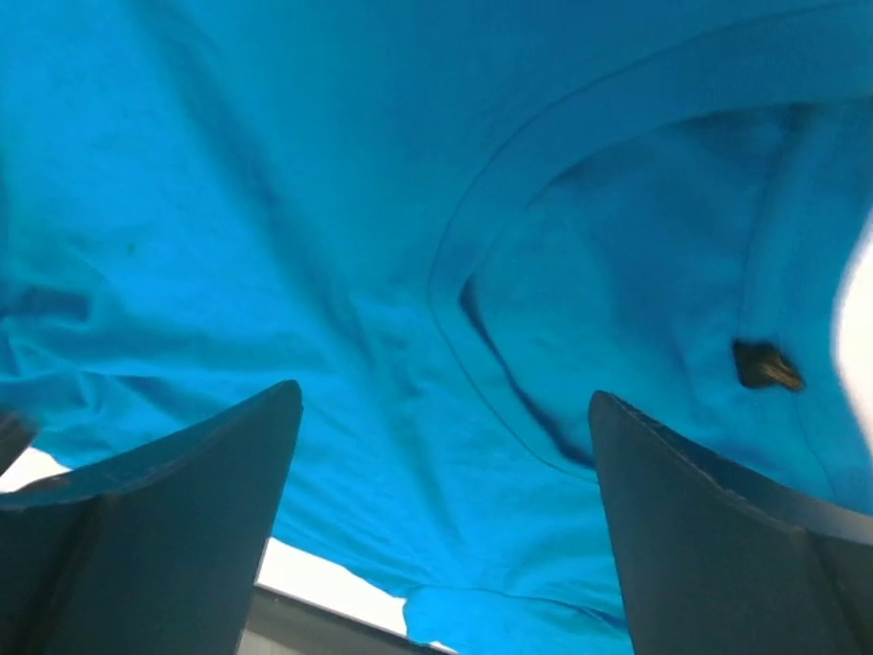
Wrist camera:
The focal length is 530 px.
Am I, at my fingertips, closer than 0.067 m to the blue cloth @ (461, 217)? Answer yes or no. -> Yes
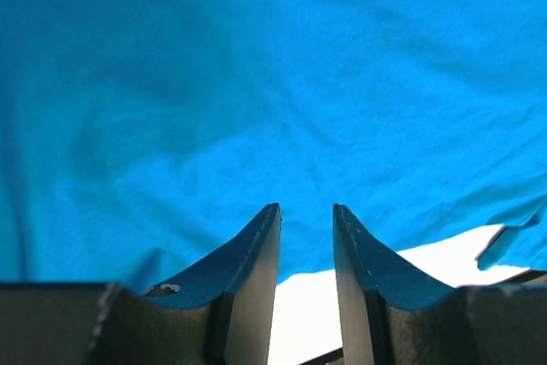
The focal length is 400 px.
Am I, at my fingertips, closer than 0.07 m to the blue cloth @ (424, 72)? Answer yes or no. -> No
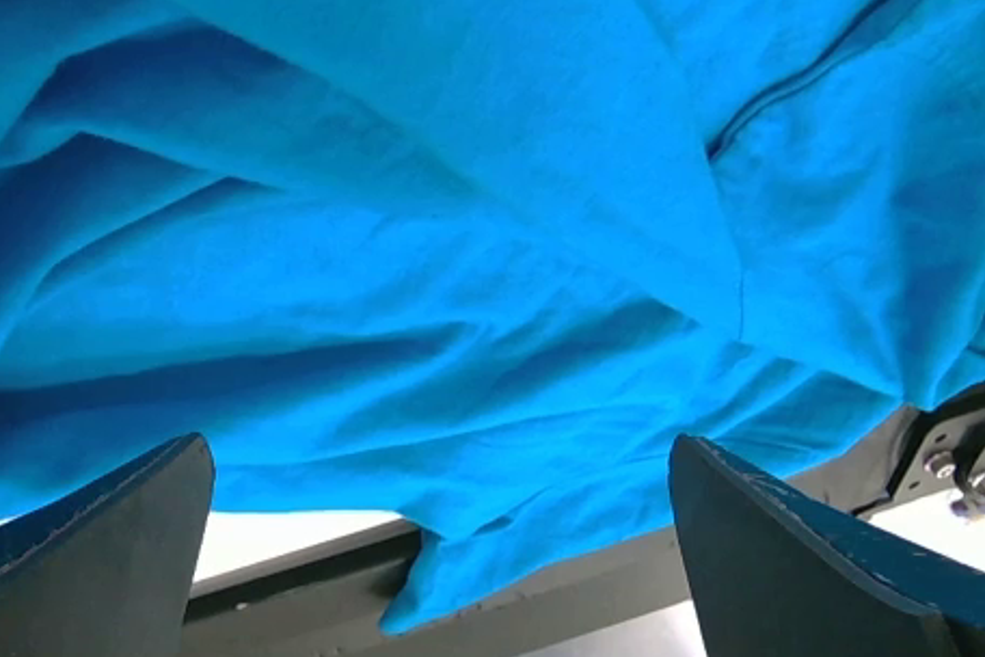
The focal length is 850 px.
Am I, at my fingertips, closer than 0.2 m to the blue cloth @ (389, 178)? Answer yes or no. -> Yes
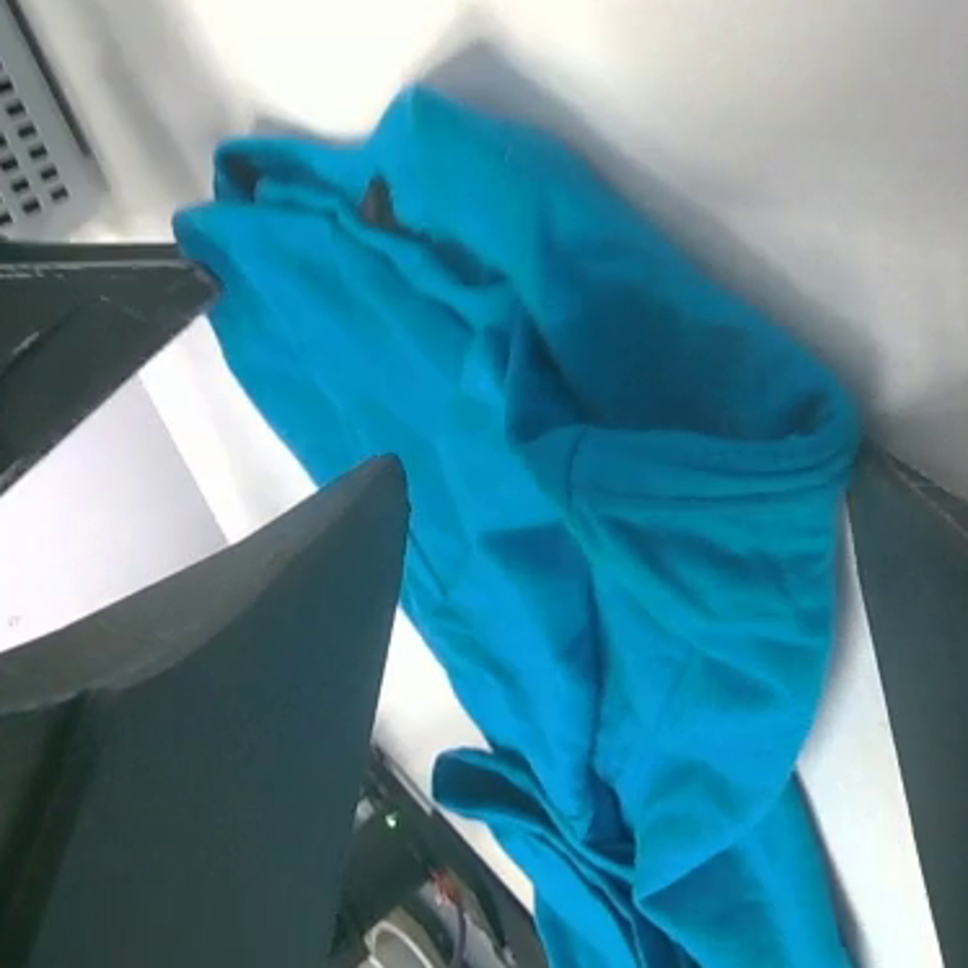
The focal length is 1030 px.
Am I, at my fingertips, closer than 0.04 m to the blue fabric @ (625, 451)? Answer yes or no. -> Yes
